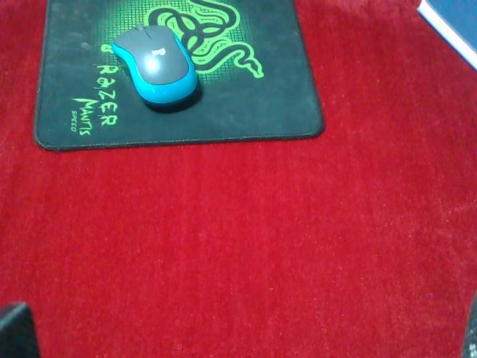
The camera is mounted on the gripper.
(1) With respect to the gripper, is the mouse at <164, 78> located on the left or on the right?
Solution: Left
(2) The mouse at <164, 78> is how far from the camera in mm?
Solution: About 430 mm
